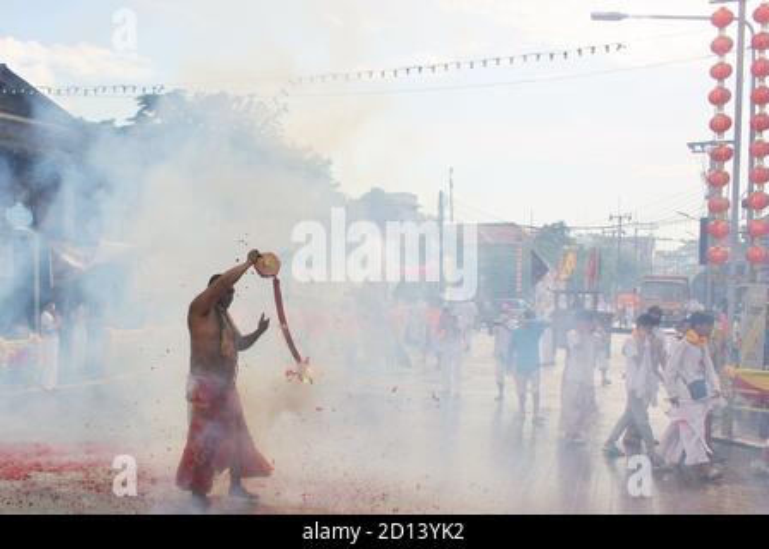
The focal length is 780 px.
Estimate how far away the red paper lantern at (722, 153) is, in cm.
981.2
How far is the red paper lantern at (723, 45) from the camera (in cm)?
978.1
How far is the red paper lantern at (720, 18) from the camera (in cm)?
958.6
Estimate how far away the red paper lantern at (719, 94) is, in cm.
996.9
